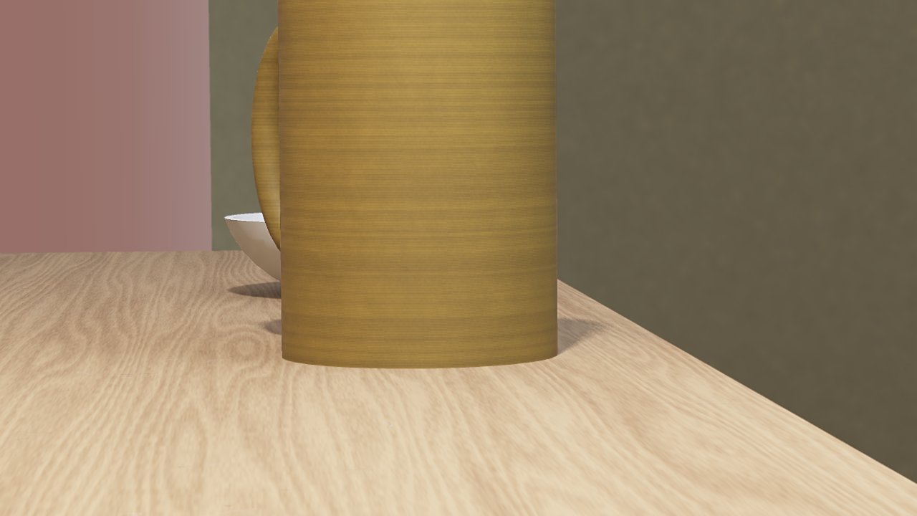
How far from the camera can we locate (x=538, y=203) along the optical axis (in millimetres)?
725

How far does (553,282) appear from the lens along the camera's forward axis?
73.7cm

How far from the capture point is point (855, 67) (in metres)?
4.60

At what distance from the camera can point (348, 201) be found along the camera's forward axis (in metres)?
0.71

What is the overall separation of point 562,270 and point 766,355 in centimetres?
57.0

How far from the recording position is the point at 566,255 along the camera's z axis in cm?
521.8

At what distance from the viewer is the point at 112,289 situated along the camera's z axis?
3.317 feet

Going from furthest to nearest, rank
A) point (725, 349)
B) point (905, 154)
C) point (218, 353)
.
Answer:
point (725, 349), point (905, 154), point (218, 353)

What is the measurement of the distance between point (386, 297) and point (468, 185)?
1.42 inches

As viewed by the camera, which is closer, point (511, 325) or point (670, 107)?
point (511, 325)

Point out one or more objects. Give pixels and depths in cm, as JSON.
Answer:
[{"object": "mug", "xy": [411, 180], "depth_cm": 70.7}]

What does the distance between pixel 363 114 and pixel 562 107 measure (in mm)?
4511

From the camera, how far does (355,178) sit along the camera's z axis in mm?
710

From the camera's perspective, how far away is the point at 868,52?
14.997ft

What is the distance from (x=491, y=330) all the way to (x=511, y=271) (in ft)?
0.05

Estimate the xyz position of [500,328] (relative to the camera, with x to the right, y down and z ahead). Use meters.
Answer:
(0.011, 0.019, 0.716)

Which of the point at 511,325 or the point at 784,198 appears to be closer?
the point at 511,325

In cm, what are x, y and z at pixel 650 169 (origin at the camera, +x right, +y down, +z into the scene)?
(35.3, -16.3, 501.7)
